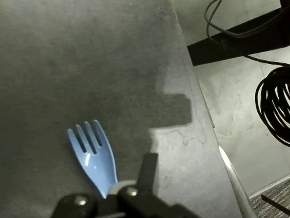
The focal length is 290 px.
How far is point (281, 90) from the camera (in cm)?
54.2
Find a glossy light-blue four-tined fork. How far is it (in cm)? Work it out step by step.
Location: (99, 163)
Edge pixels: (81, 165), (111, 151)
Size in the image = √((111 − 81)² + (165 − 151)²) = 33 px
Actual size ≈ 2.6 cm
Depth = focal length × actual size ÷ size in the image = 290 × 2.6 ÷ 33 = 22.8 cm
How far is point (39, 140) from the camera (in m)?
0.227
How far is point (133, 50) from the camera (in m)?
0.240
